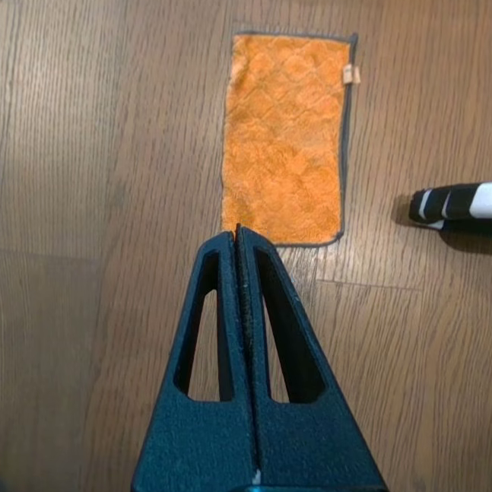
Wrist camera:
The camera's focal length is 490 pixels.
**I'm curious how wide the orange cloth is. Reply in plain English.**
Best guess: 0.139 m.

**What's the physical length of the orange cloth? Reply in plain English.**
Around 0.241 m, longest side.

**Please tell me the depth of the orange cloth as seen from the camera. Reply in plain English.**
Approximately 0.565 m.

